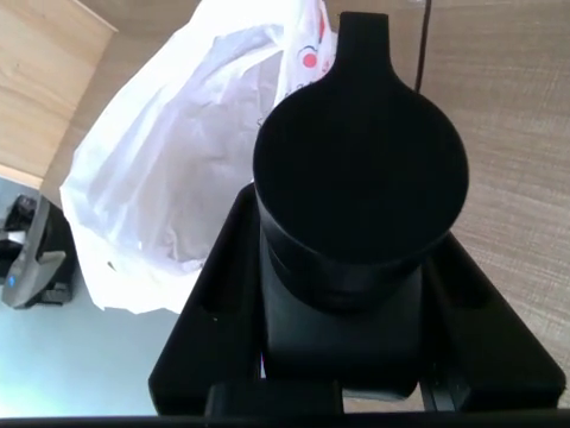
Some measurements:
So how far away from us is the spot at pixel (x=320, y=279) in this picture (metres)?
0.069

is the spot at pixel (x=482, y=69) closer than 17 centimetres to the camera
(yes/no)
no

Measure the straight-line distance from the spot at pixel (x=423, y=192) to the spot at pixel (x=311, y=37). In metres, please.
0.322

